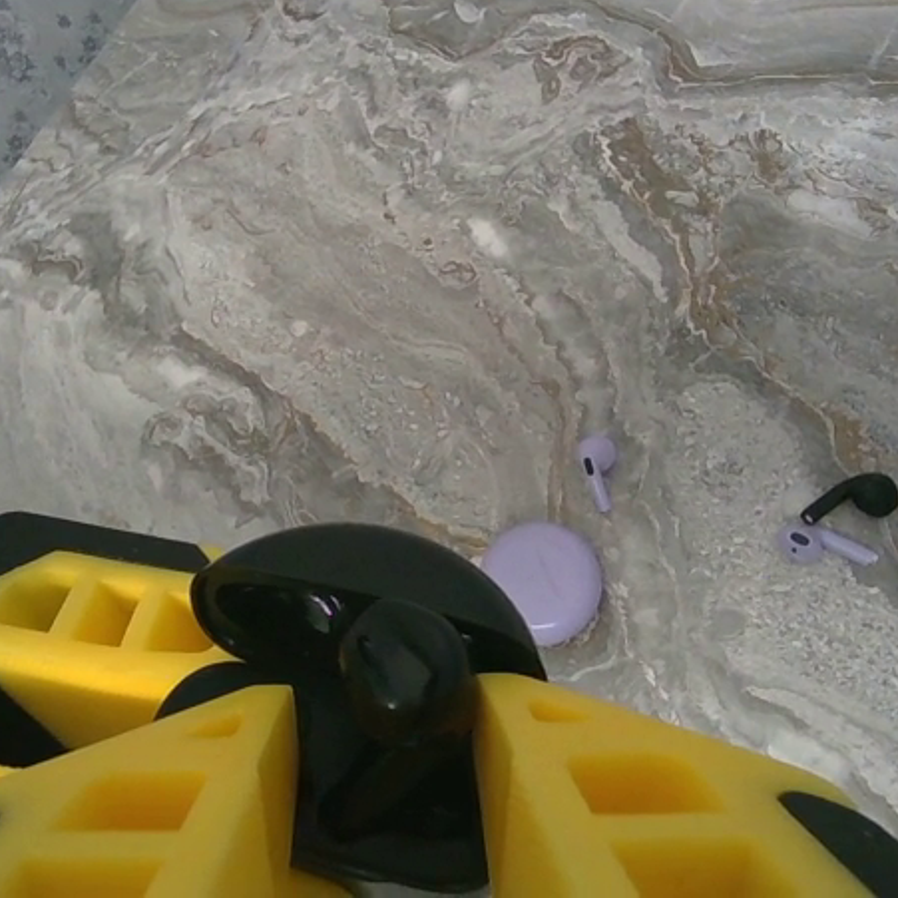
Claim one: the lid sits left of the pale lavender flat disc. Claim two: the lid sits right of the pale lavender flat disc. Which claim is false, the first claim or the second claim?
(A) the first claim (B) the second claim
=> B
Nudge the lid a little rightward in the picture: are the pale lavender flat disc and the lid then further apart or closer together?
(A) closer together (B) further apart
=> A
